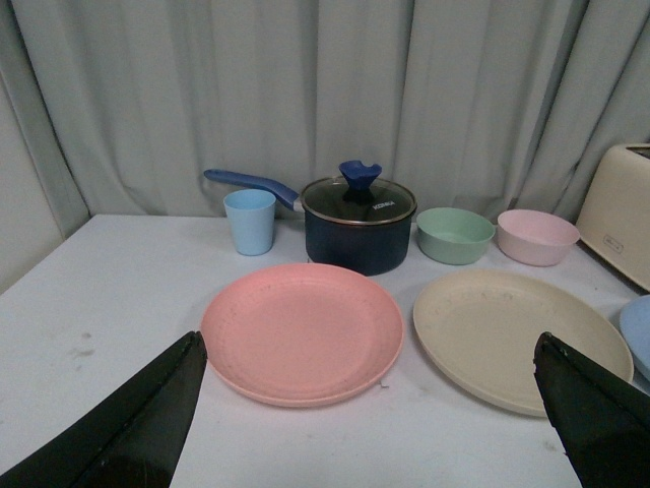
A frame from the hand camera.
How far to the side of the end effector does the pink plate near x=299, y=334 lie? (in inches) Leave out the unit. Use signs: + is left.
1.5

How far ahead, along the approach direction, is the pink plate near x=299, y=334 from the gripper fingers? (in inches) Leave out the unit.
10.9

